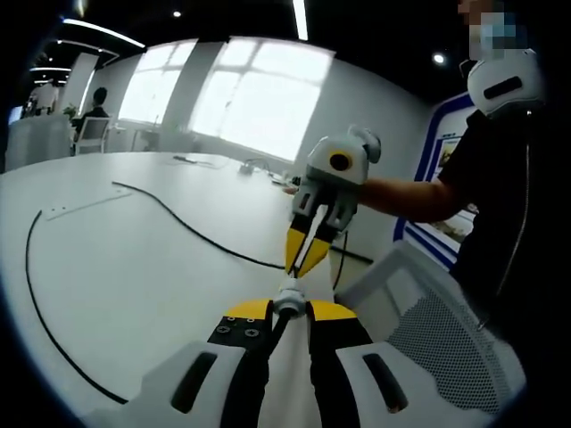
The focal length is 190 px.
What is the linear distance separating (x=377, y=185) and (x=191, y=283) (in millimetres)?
358

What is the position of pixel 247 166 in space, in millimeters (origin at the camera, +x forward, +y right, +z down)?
(1408, -322, -383)

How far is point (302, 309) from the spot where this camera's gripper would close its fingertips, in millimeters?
7

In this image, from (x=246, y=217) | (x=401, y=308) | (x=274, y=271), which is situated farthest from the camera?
(x=246, y=217)

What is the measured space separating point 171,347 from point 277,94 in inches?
105.68

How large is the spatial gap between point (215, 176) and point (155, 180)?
387 mm

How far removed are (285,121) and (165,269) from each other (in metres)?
2.411

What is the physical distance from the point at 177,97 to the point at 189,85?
0.292 metres

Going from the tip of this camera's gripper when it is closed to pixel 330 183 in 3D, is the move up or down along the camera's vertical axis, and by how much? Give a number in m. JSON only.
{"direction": "up", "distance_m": 0.102}

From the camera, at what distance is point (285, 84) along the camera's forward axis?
210.0 cm

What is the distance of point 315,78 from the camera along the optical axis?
203.7 cm

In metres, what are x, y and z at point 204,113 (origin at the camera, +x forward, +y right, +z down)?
(2.320, -1.257, -1.520)

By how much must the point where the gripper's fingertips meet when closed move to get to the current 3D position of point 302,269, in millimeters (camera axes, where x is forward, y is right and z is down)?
(79, 11, -1)

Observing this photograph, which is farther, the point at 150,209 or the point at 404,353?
the point at 150,209

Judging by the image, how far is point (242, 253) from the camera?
1.212 feet

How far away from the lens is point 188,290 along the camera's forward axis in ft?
0.739

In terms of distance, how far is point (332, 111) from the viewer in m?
2.118

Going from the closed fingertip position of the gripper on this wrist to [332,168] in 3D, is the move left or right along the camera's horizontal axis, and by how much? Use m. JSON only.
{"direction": "right", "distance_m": 0.050}

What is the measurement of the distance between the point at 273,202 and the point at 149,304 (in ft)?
2.236

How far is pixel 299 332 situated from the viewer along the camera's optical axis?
22.9cm

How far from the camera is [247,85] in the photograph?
2146mm

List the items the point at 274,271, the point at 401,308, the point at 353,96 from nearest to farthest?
the point at 401,308 → the point at 274,271 → the point at 353,96

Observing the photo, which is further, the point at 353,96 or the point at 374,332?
the point at 353,96

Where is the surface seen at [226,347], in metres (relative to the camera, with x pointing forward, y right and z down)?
(0.055, -0.023, 0.049)

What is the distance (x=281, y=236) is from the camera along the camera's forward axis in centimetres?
51.9

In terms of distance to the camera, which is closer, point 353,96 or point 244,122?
point 353,96

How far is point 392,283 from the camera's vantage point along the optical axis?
0.261 meters
